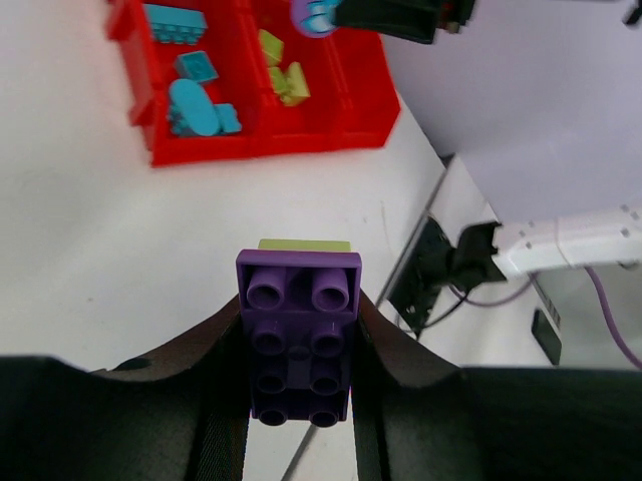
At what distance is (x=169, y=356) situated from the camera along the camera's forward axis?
81mm

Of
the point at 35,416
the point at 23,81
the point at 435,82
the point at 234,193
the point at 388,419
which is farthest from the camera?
the point at 435,82

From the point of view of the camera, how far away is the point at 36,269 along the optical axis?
318 mm

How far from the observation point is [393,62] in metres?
0.721

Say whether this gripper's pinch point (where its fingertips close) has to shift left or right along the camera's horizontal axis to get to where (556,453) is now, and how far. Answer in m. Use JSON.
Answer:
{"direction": "right", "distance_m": 0.024}

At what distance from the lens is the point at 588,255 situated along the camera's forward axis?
466 mm

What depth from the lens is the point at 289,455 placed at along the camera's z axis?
441 millimetres

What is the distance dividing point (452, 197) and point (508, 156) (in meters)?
0.132

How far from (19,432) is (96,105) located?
16.36 inches

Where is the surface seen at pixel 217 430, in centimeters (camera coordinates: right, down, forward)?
(-2.1, 3.8, 7.9)

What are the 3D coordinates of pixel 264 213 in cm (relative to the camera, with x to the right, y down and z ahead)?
(-6.7, -3.5, 47.6)

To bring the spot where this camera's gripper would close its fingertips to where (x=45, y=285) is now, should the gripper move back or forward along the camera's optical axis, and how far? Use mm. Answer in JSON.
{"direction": "forward", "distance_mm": 171}

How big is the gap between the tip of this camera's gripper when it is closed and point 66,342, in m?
0.277

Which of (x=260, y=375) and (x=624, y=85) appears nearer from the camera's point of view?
(x=260, y=375)

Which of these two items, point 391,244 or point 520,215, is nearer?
point 391,244

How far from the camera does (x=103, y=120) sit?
373mm

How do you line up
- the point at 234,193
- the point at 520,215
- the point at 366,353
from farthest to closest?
1. the point at 520,215
2. the point at 234,193
3. the point at 366,353

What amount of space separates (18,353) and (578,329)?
1.271m

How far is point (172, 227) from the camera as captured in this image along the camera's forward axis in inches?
15.68

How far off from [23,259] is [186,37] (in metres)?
0.282

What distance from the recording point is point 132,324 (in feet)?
1.178

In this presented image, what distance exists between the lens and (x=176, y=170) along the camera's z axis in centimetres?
41.2

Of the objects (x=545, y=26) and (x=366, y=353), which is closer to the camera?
(x=366, y=353)

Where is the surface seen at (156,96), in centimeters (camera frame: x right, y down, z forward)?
(-13.9, -12.5, 33.3)

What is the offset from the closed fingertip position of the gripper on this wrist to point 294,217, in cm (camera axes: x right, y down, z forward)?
(-2.6, -5.0, 35.6)

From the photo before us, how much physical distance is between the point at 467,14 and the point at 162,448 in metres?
0.317

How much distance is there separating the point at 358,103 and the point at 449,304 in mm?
386
